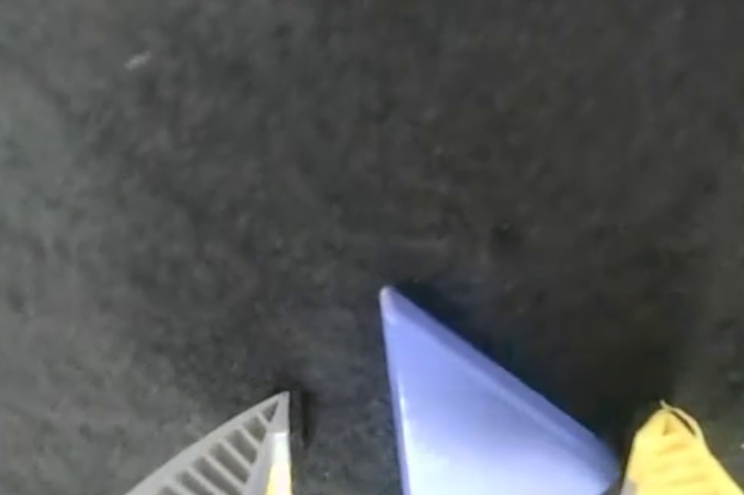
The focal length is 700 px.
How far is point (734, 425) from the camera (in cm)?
11.1
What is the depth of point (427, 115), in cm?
9.5
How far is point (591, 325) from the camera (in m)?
0.106
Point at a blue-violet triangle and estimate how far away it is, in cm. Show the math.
Pixel: (480, 463)
Endpoints: (399, 463), (602, 440)
Span in pixels = sqrt((602 - 399)^2 + (463 - 440)^2) = 204 px
Actual span ≈ 3.3 cm
Depth = focal length * actual span / span in pixels = 700 * 3.3 / 204 = 11.3 cm
